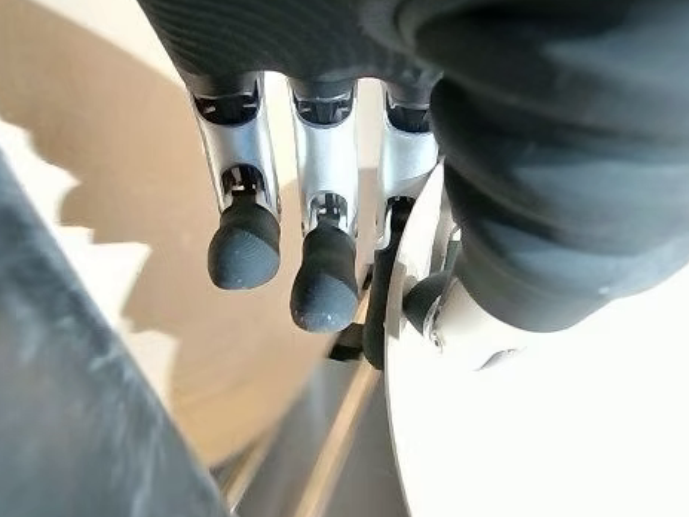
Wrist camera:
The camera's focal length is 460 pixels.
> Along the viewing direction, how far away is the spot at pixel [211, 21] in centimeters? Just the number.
9.2
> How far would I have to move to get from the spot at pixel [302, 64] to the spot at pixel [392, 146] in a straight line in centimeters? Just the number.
4.7
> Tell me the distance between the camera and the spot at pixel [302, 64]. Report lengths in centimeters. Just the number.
10.0
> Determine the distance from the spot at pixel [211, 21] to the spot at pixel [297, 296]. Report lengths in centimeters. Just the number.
6.6
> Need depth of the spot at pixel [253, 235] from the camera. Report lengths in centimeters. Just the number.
13.2
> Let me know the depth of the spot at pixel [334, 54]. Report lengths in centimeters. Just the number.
9.5
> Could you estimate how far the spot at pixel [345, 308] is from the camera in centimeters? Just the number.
12.5
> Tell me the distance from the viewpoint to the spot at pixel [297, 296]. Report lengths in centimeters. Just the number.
13.0
